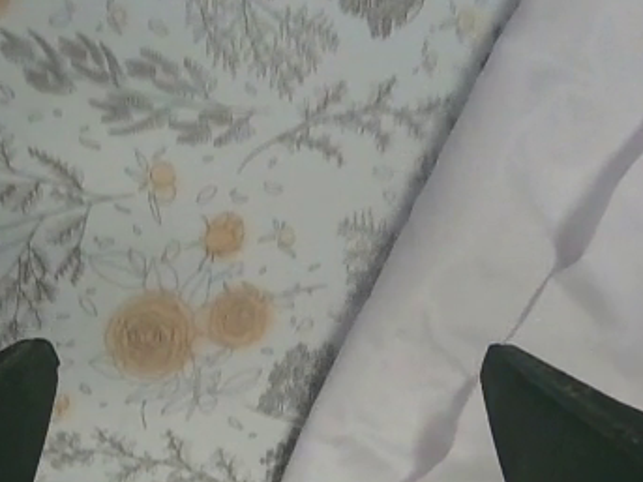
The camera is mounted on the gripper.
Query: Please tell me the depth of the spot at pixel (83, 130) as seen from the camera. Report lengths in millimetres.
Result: approximately 302 mm
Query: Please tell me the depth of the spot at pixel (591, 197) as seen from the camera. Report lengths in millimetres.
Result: approximately 405 mm
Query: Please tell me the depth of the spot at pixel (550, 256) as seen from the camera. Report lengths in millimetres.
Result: approximately 399 mm
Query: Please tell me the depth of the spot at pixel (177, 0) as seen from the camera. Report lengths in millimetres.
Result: approximately 309 mm
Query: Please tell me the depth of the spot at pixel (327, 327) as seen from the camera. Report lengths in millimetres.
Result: approximately 355 mm
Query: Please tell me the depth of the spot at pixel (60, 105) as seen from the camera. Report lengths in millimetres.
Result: approximately 297 mm
